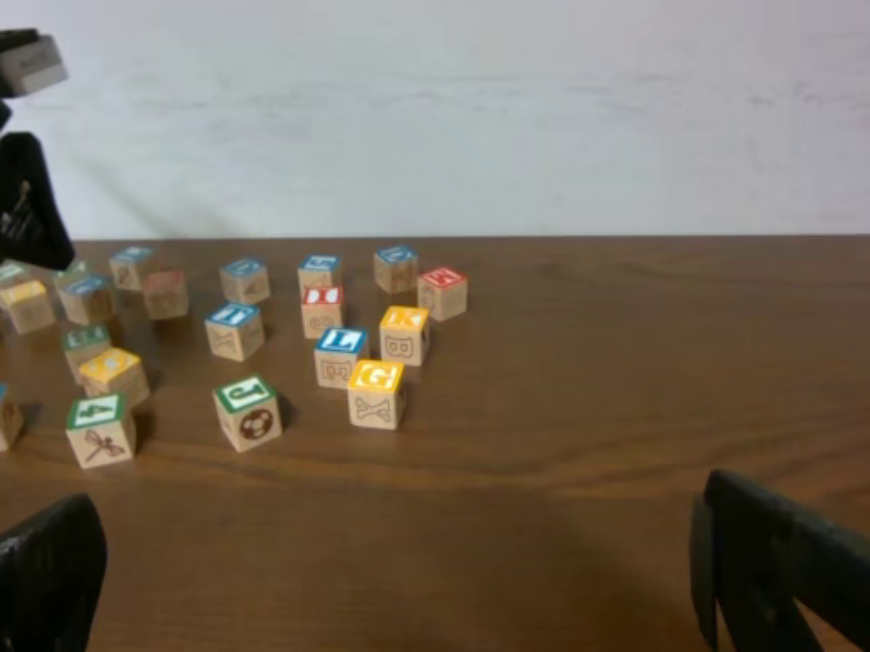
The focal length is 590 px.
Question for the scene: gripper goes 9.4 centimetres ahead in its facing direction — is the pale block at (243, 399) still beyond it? yes
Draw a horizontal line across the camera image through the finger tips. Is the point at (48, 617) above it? no
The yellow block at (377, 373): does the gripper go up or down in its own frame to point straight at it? down
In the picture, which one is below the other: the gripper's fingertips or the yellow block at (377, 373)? the gripper's fingertips
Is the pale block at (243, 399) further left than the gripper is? yes
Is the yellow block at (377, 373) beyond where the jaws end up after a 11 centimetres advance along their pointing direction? yes
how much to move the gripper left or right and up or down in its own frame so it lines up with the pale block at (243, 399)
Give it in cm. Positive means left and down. 8.5, 11.3
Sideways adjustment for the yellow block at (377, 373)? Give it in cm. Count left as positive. 0.7
